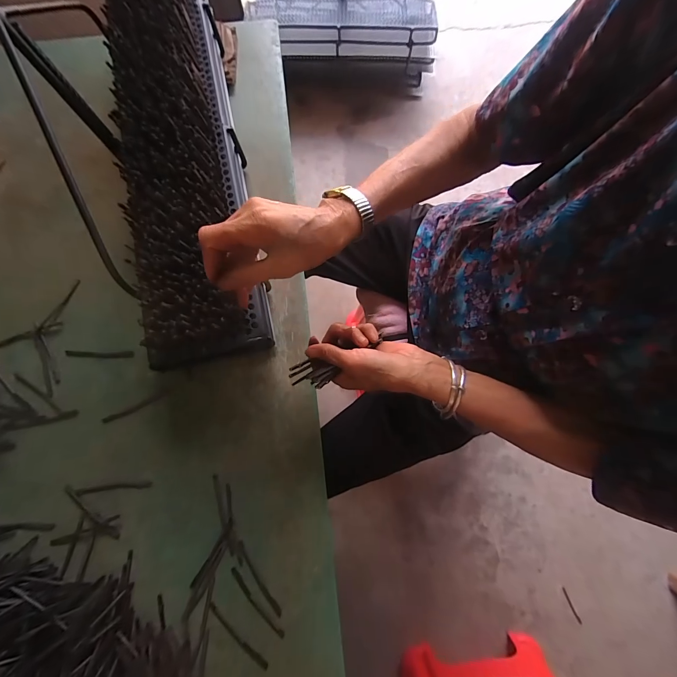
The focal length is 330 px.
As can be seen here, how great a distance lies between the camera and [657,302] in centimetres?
20.5

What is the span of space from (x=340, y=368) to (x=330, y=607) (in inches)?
12.03

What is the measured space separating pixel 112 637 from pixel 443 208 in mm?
734

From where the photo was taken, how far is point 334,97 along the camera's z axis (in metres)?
1.341

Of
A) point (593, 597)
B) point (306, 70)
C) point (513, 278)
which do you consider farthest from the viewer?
point (306, 70)

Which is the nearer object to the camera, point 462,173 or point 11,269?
point 462,173

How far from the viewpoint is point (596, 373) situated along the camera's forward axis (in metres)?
0.275

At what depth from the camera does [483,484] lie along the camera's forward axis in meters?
1.020

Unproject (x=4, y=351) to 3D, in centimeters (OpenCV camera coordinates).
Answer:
(-47.8, 1.9, 46.5)

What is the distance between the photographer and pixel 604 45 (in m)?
0.216

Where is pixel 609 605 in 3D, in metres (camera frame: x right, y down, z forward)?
(0.790, 0.777, 0.947)

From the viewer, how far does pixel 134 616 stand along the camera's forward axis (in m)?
0.396

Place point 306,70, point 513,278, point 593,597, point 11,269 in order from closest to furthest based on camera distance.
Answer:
point 513,278
point 11,269
point 593,597
point 306,70

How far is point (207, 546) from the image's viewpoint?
0.417 meters

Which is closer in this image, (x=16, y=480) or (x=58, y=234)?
(x=16, y=480)

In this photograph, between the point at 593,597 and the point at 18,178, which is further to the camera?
the point at 593,597

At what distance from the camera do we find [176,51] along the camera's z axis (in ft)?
1.436

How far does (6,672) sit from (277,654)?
28.5cm

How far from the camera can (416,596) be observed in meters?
0.922

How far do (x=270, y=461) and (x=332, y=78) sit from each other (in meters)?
1.399

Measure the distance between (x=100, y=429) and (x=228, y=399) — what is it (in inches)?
7.09

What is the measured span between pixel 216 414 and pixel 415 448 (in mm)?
313

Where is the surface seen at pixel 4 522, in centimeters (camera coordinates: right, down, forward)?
(-43.8, 24.1, 42.6)
